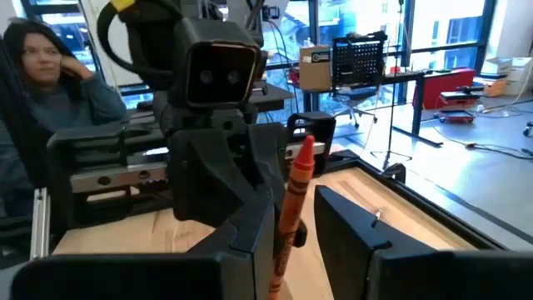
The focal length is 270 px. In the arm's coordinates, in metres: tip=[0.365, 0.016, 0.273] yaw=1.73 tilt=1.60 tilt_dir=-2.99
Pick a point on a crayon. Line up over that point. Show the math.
Crayon: at (301, 175)
Where the gripper would land: (298, 195)
Error right in the image ≈ 0.001 m
Error up in the image ≈ -0.005 m (as if seen from straight overhead; perspective puts the point's pixel above the landing spot)
Image right, in the arm's axes = (cos(yaw), sin(yaw)) = (cos(1.73), sin(1.73)) = (-0.159, 0.987)
Image up, in the arm's axes = (-sin(yaw), cos(yaw)) = (-0.987, -0.159)
Move = error right × image right + error up × image up = 0.001 × (-0.159, 0.987) + (-0.005) × (-0.987, -0.159) = (0.005, 0.002) m
New position = tip + move = (0.365, 0.016) + (0.005, 0.002) = (0.370, 0.018) m
Length of the move = √(0.005² + 0.002²) = 0.005 m
Lined up already (within 0.02 m)? 0.005 < 0.02, so yes
